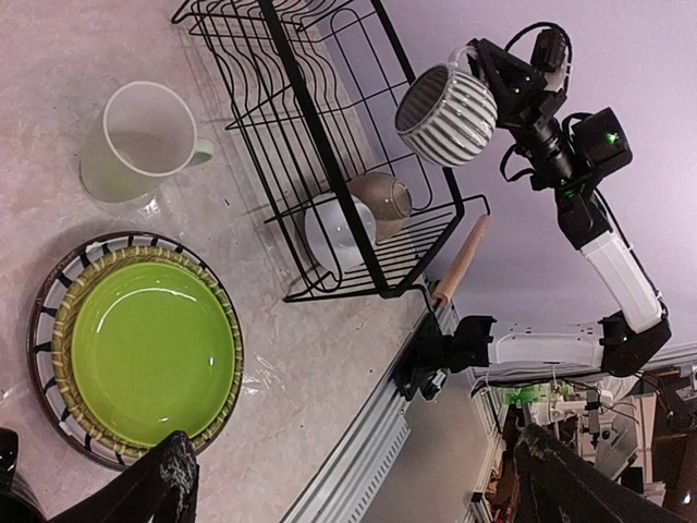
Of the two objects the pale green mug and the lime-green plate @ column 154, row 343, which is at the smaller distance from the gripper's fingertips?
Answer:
lime-green plate
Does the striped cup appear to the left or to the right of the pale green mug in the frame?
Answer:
right
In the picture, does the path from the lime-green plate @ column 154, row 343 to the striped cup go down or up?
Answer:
up
